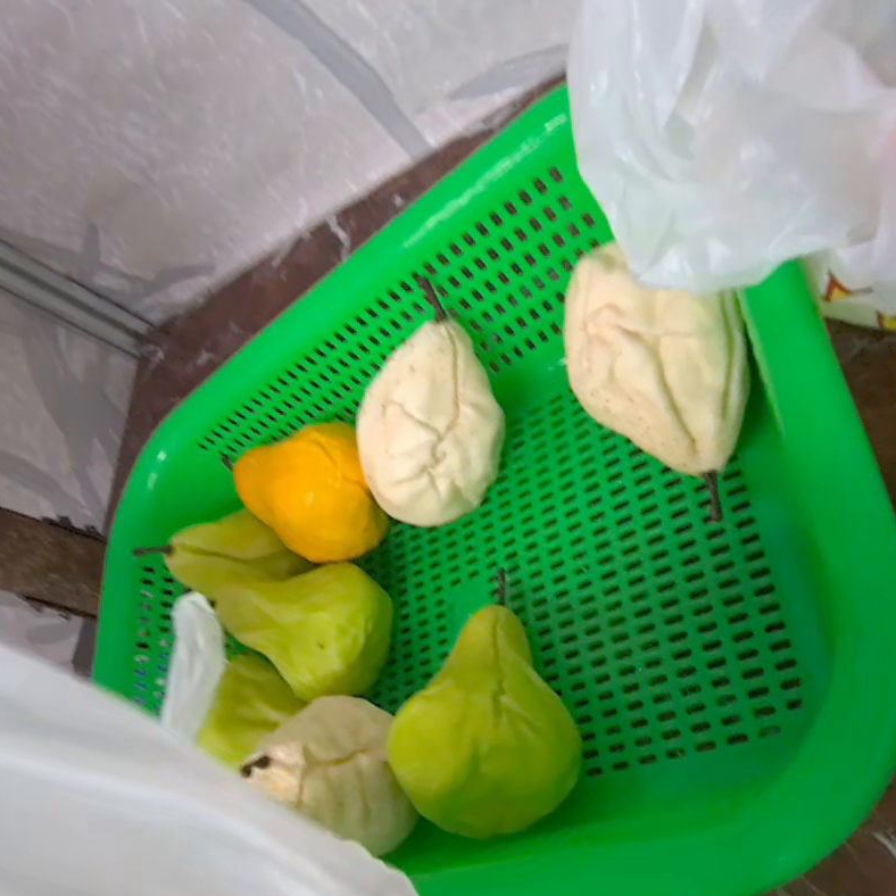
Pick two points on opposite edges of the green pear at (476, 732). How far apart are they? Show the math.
True span: about 6.8 cm
Edge pixels: (397, 776), (553, 691)
Span in the image = sqrt((553 - 397)^2 + (776 - 691)^2) = 178 px
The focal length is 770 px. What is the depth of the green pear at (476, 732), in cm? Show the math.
Distance = focal length * true span / span in the image = 770 * 6.8 / 178 = 29.4 cm
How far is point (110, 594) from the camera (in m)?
0.437
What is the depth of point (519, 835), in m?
0.307
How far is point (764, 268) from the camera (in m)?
0.198
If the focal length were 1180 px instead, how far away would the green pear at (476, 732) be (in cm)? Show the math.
Distance = focal length * true span / span in the image = 1180 * 6.8 / 178 = 45.1 cm
